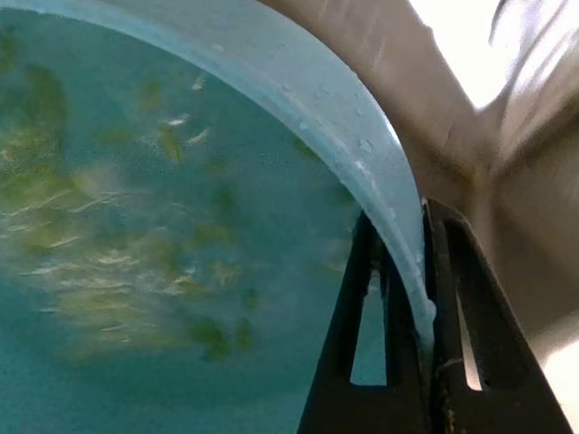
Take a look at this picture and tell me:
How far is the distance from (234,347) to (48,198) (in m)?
0.063

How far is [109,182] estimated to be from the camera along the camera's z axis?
0.154 metres

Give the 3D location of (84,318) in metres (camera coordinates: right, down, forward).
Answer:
(-0.057, 0.029, 0.167)

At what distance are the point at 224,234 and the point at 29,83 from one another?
5.6 centimetres

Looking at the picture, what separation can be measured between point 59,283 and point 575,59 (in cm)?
39.2

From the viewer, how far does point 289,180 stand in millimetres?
142

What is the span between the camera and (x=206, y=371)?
167mm

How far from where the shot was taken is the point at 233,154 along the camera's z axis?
0.143 meters

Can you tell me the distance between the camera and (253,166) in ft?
0.468

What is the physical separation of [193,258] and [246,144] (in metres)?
0.038

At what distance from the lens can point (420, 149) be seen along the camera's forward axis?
486 millimetres

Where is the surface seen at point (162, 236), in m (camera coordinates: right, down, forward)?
(-0.034, 0.006, 0.159)

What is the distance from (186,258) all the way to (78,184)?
3.3 centimetres

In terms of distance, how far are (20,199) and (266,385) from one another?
0.267ft

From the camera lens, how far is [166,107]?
138 millimetres

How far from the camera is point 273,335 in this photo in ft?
0.526

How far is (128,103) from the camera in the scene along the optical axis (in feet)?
0.457

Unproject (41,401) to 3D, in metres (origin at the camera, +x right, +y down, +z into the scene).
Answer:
(-0.066, 0.050, 0.160)
